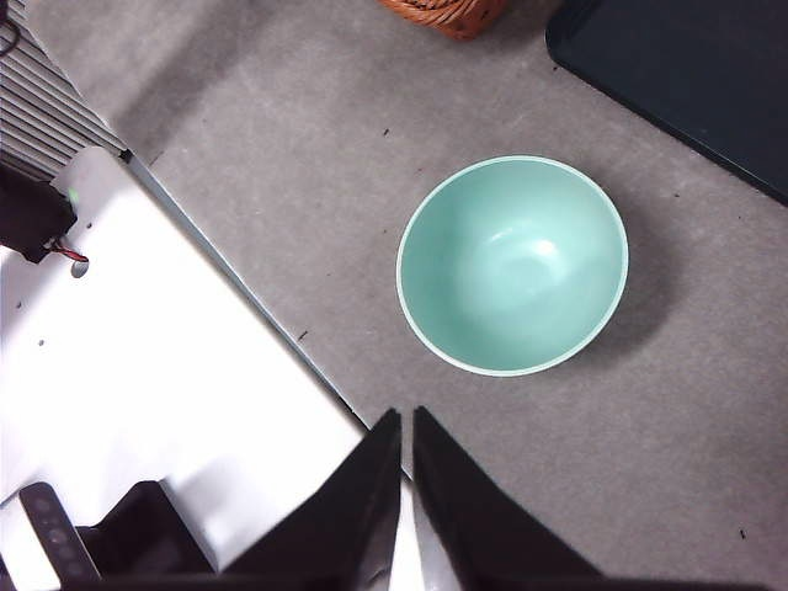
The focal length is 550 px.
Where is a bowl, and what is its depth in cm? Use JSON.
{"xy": [514, 264], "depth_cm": 33.8}
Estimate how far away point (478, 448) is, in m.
0.321
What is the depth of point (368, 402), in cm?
35.2
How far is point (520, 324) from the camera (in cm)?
32.3
